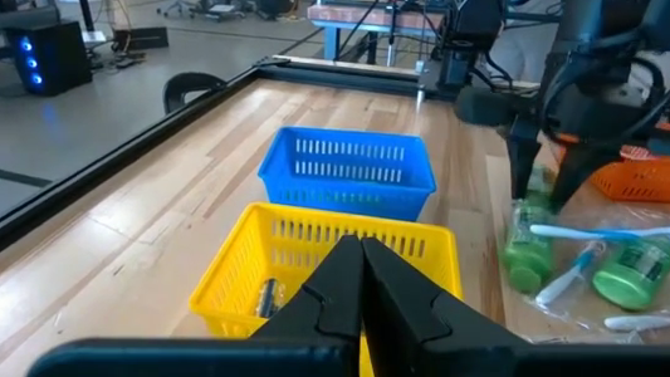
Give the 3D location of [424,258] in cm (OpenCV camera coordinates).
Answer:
(6.7, 5.3, 30.8)

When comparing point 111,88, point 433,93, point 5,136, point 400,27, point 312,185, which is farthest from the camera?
point 111,88

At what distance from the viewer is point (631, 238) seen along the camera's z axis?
1.157ft

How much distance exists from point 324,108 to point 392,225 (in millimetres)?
417

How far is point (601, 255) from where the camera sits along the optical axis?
1.183 feet

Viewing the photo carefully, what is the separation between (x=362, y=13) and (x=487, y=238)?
1635 millimetres

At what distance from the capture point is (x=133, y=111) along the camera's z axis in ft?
9.502

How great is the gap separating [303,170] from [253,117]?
21.6cm

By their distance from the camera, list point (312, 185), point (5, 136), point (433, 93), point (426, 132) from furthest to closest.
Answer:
point (5, 136) > point (433, 93) > point (426, 132) > point (312, 185)

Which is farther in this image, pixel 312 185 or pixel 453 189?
pixel 453 189

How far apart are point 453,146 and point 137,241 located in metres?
0.418

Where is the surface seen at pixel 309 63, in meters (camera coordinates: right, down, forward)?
(-0.054, -0.264, 0.860)

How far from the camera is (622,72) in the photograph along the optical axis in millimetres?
328

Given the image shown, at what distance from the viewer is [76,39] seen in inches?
126.84

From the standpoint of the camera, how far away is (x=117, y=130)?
8.610ft

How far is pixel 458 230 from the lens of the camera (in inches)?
15.80

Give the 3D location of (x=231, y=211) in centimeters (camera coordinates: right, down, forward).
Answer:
(-10.5, 2.4, 41.1)

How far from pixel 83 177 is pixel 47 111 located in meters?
3.068

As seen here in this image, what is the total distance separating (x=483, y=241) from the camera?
0.389 meters

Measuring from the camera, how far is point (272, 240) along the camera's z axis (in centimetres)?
32.4

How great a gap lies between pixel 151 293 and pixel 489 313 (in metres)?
0.261

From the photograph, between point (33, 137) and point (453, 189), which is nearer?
point (453, 189)

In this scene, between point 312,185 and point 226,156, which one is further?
point 226,156
